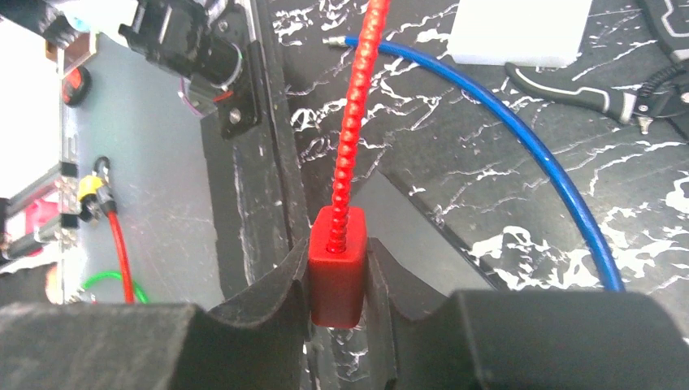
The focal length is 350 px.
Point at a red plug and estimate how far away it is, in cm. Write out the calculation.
Location: (335, 268)
Opposite edges: (308, 265), (364, 268)
Span in pixels = √((364 − 308)² + (268 − 265)²) = 56 px
Physical span ≈ 1.8 cm
Distance = focal length × physical span ÷ span in pixels = 350 × 1.8 ÷ 56 = 11.2 cm
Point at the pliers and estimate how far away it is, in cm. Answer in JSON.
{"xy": [649, 105], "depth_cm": 25.6}
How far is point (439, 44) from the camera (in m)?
0.35
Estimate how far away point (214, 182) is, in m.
0.49
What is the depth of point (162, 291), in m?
0.52
